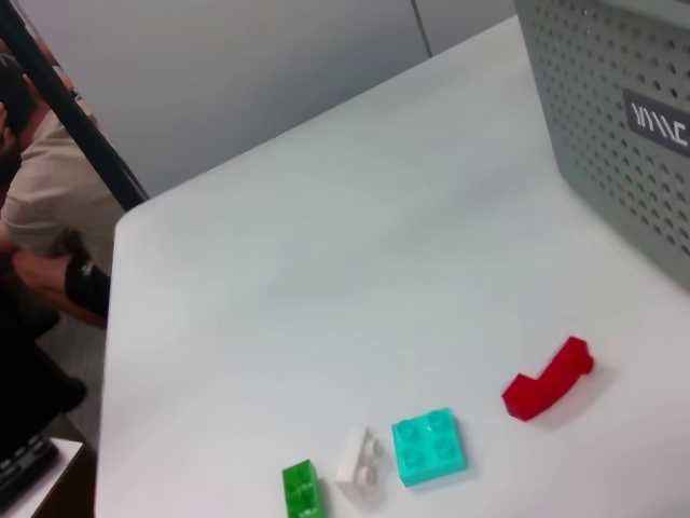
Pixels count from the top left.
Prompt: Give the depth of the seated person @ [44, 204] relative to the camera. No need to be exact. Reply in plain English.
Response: Relative to the camera, the seated person @ [44, 204] sits at a depth of 131 cm.

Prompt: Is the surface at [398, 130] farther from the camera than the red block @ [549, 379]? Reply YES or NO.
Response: YES

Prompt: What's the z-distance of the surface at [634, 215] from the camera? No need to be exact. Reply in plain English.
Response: The surface at [634, 215] is at a depth of 35 cm.

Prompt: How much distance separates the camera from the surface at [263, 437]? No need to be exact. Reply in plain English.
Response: In camera coordinates, the surface at [263, 437] has a depth of 38 cm.

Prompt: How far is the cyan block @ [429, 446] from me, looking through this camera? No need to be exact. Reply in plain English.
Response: The z-distance from the camera to the cyan block @ [429, 446] is 32 cm.

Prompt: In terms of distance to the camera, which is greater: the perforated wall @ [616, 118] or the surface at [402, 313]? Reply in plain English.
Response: Of the perforated wall @ [616, 118] and the surface at [402, 313], the more distant from the viewpoint is the surface at [402, 313].

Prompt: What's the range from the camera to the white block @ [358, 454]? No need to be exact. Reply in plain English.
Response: Relative to the camera, the white block @ [358, 454] sits at a depth of 32 cm.

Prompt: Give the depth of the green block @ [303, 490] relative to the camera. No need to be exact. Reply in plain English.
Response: The z-distance from the camera to the green block @ [303, 490] is 32 cm.

